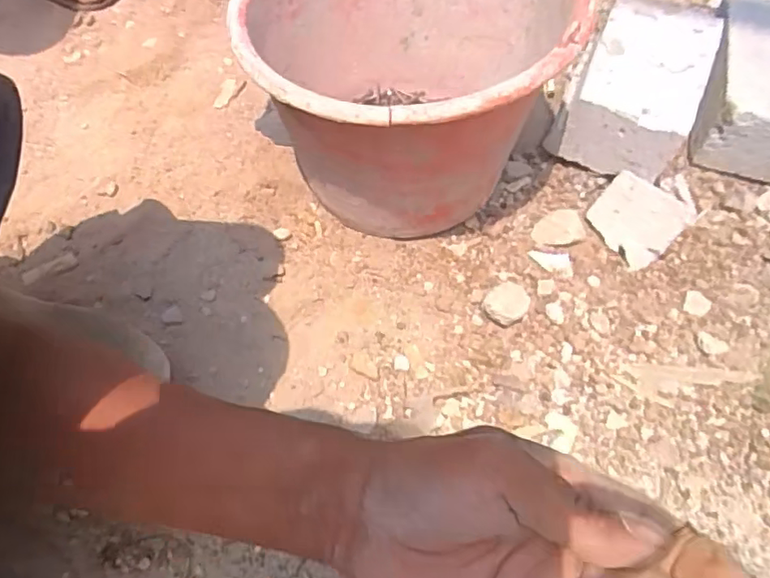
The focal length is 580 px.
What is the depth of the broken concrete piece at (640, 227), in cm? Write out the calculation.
Edge pixels: (692, 203), (628, 268)
Real size ≈ 8.6 cm
Size in the image = sqrt((692 - 628)^2 + (268 - 203)^2) = 91 px
Distance from the camera = focal length * real size / size in the image = 580 * 8.6 / 91 = 54.8 cm
